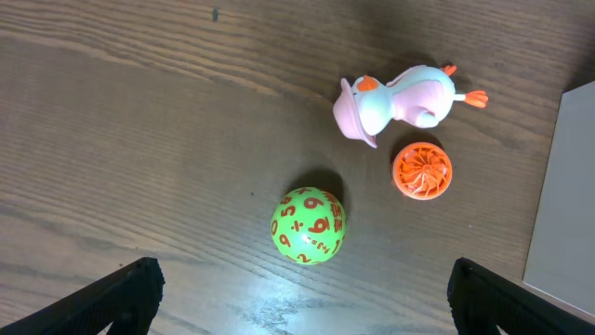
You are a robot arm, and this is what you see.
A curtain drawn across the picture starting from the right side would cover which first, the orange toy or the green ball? the orange toy
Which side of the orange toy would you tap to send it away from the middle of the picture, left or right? left
